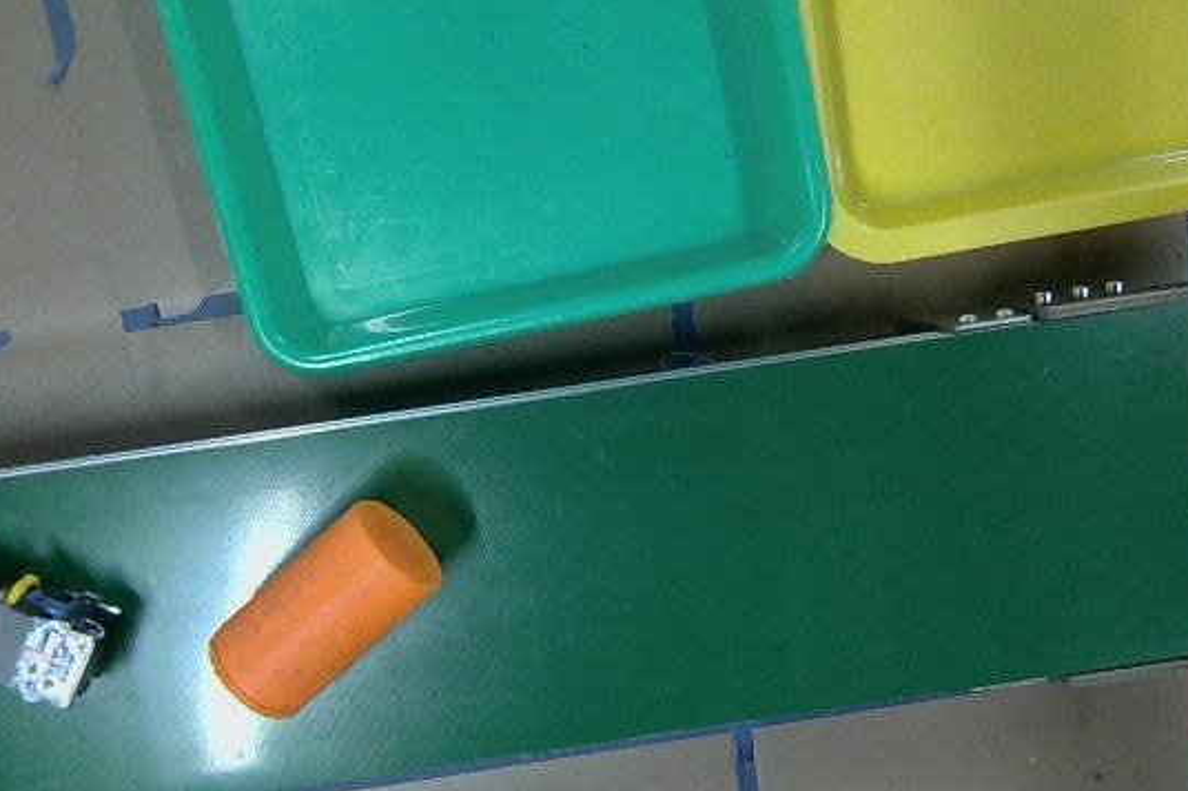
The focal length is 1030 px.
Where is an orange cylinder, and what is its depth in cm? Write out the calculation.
Location: (371, 568)
Edge pixels: (230, 692), (415, 529)
Span in the image = √((415 − 230)² + (692 − 529)²) = 247 px
Real span ≈ 9.1 cm
Depth = focal length × real span ÷ span in the image = 1030 × 9.1 ÷ 247 = 37.9 cm
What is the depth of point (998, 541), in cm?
41.8
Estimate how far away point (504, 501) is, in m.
0.412
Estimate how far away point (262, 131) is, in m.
0.442
